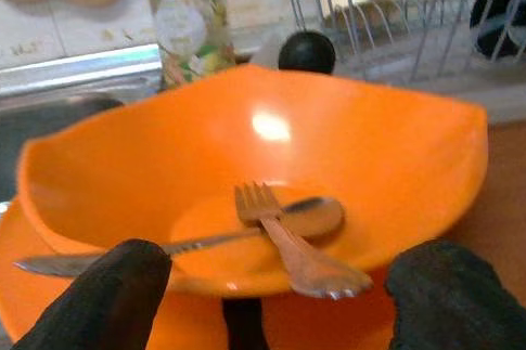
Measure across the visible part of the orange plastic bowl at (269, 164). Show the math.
Real span ≈ 19.5 cm
Edges: (24, 150), (483, 178)
Span in the image = sqrt((483 - 24)^2 + (178 - 150)^2) = 460 px
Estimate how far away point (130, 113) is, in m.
0.257
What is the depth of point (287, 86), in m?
0.267
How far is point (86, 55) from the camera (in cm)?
57.7
